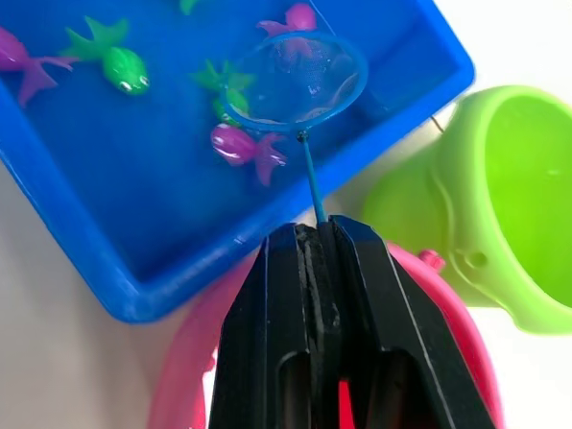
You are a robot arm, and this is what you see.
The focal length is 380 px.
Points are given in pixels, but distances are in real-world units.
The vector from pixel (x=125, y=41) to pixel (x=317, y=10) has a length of 12 centimetres.
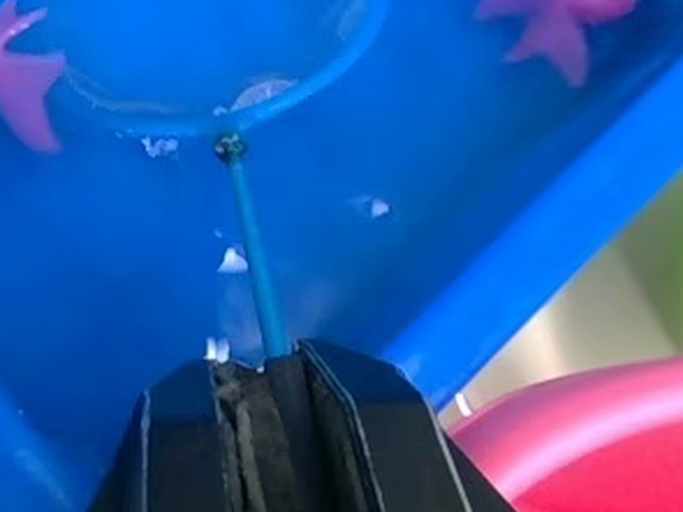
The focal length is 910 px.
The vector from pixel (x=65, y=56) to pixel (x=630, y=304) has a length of 13 centimetres.
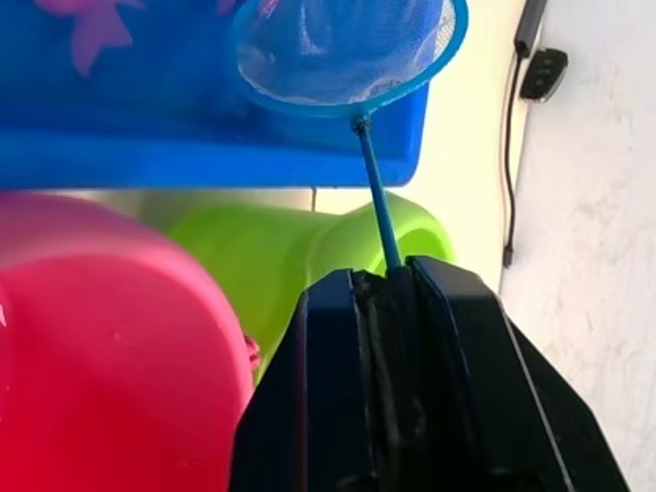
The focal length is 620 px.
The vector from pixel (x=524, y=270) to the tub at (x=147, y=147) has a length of 57 centimetres.
